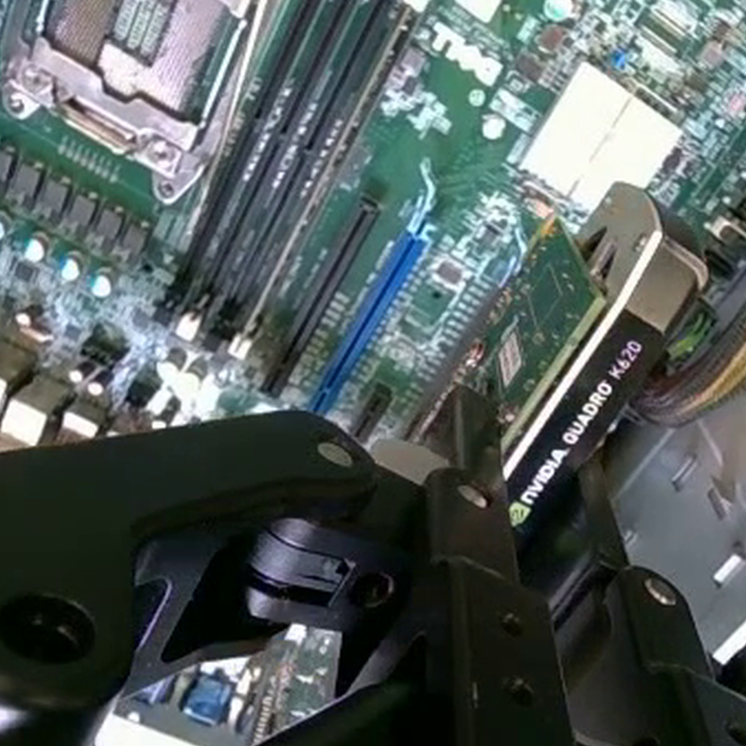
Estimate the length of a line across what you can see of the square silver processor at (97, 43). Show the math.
Physical size ≈ 7.7 cm
Endpoints: (14, 13), (239, 94)
Size in pixels = √((239 - 14)² + (94 - 13)²) = 239 px
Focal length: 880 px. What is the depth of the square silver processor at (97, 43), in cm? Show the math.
Distance = focal length × physical size / size in pixels = 880 × 7.7 / 239 = 28.4 cm
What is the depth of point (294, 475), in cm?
10.2
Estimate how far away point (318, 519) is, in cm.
10.5
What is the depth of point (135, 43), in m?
0.297
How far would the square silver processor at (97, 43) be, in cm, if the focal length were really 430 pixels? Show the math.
Distance = focal length × physical size / size in pixels = 430 × 7.7 / 239 = 13.9 cm
